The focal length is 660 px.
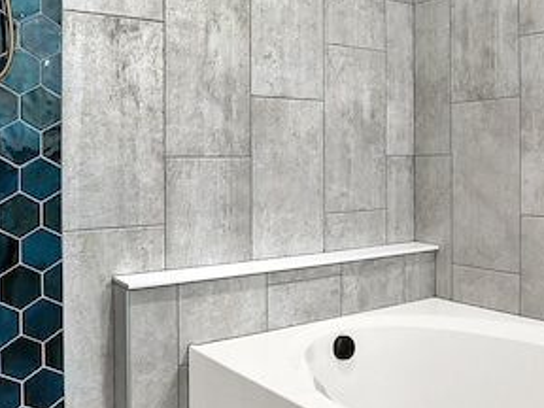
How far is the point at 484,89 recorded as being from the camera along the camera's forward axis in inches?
100

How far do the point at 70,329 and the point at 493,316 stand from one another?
1507 millimetres

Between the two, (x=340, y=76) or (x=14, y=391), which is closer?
(x=14, y=391)

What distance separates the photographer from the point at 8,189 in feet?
6.59

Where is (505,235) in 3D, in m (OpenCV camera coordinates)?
(0.90, 0.12, 2.52)

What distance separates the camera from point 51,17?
6.68 ft

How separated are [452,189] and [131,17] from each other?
4.73 feet

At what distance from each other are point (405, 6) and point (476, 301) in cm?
129

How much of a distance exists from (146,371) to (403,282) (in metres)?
1.12

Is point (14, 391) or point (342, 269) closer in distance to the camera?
point (14, 391)

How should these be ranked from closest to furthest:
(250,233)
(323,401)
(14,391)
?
(323,401), (14,391), (250,233)

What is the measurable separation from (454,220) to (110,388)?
1462 millimetres

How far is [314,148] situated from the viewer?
2.60 m

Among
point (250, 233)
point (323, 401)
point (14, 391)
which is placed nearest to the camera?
point (323, 401)

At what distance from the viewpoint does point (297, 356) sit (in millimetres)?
2118

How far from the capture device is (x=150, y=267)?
7.40 ft

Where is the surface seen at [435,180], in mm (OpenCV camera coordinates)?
(700, -103, 2799)

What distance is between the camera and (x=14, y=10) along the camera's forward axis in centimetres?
198

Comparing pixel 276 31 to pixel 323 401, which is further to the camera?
pixel 276 31

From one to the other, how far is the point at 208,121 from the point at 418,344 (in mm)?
1087

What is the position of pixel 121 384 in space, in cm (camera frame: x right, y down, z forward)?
(-46, 56, 215)

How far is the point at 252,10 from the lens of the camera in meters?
2.41

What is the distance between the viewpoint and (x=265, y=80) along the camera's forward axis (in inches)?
96.9
